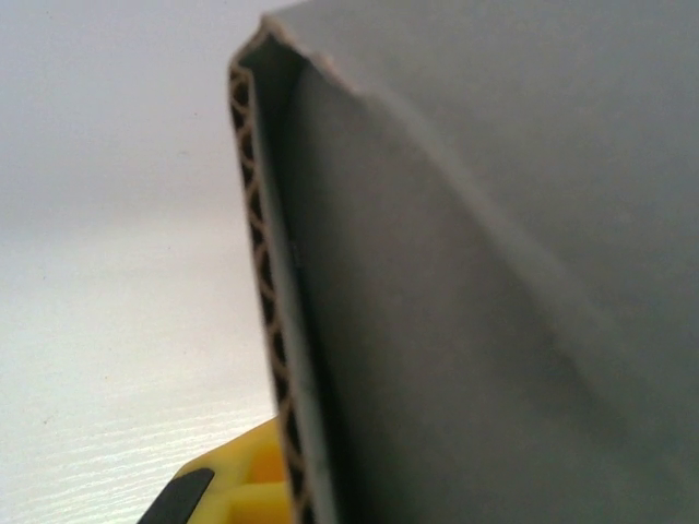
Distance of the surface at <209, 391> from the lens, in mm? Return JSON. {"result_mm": 213}
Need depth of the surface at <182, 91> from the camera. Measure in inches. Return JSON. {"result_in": 9}
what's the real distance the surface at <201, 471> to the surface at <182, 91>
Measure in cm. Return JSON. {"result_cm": 22}
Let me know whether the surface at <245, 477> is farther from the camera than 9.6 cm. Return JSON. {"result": false}
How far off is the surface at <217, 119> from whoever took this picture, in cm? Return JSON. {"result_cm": 24}
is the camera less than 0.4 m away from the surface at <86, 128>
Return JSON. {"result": true}
